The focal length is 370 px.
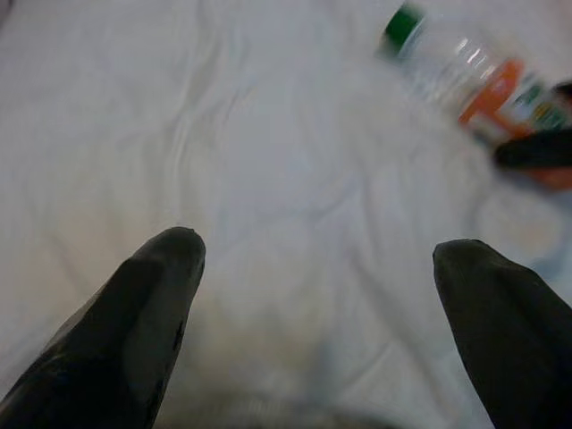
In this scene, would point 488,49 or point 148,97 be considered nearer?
point 148,97

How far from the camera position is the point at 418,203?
0.250 meters

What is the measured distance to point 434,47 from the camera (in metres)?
0.310

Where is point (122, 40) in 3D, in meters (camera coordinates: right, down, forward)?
(-0.119, -0.125, 0.261)

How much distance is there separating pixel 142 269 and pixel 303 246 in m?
0.155

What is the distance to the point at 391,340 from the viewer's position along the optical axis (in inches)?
9.05

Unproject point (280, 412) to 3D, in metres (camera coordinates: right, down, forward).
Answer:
(-0.006, 0.114, 0.213)

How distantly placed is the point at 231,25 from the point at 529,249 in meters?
0.275

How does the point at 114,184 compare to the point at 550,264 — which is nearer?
the point at 114,184

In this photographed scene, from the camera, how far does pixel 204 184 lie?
0.739 ft

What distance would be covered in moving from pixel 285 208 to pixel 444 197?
114 millimetres

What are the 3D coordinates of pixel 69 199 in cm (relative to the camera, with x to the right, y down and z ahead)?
(-12.5, -0.9, 20.7)

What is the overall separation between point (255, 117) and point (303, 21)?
0.108 m

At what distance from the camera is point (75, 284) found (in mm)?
192

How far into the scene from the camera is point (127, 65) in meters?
0.252

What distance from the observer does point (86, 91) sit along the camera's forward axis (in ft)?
0.781

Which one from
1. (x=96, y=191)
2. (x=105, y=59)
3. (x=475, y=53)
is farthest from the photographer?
(x=475, y=53)

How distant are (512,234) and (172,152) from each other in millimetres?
237

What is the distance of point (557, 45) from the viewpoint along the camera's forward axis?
34.5 centimetres

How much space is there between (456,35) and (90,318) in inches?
14.22

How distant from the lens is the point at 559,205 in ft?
0.897

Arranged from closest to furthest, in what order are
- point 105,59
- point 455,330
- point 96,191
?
point 455,330
point 96,191
point 105,59

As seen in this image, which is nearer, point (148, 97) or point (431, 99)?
point (148, 97)
